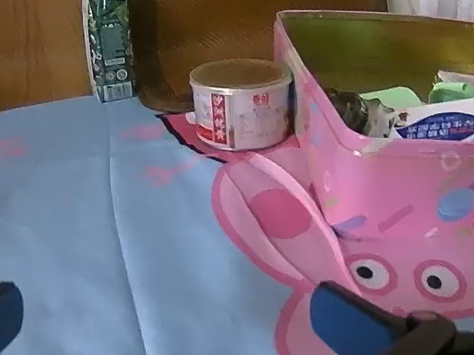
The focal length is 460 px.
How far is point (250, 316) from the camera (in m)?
0.224
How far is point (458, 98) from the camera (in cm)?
31.0
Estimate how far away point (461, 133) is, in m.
0.264
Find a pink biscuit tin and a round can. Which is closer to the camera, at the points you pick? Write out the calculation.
Pink biscuit tin: at (372, 187), depth ≈ 24.4 cm
Round can: at (239, 95), depth ≈ 34.5 cm
Comparison: 24.4 < 34.5
Closer to the camera: pink biscuit tin
